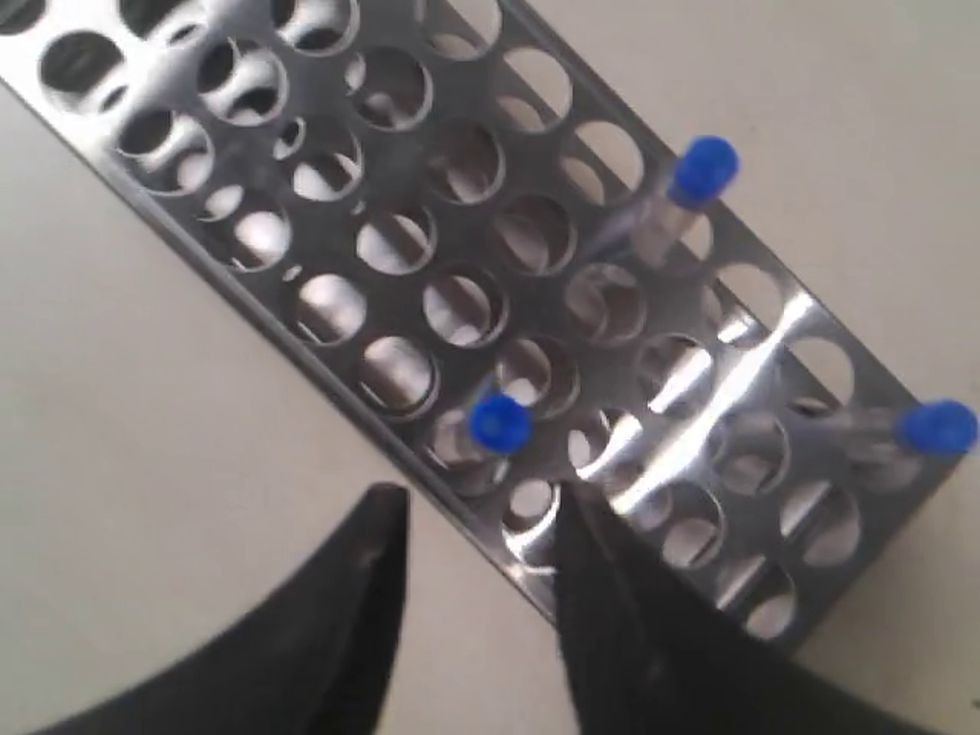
**Question:** If the hand keeps moving straight where it points, how far until the fingertips are level with the blue cap?
**Answer:** The forward distance from the fingertips along the approach axis to the blue cap is 39 millimetres.

**Question:** The blue cap sideways from the fingers: how far?
**Answer:** The lateral shift required before the jaws line up with the blue cap is 4 millimetres right.

